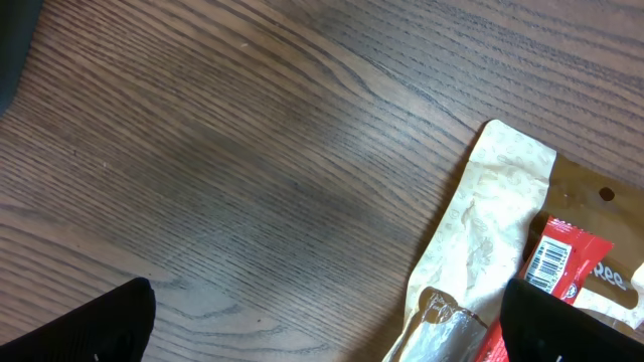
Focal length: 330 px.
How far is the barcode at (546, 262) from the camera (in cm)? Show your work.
Real span ≈ 1.5 cm
Endpoints: (535, 257), (563, 271)
Apparent span = √((563 − 535)² + (271 − 257)²) = 31 px
Depth = focal length × real span / apparent span = 330 × 1.5 / 31 = 16.0 cm
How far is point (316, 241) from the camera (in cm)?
19.4
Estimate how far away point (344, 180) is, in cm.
18.7
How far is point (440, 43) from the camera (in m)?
0.171
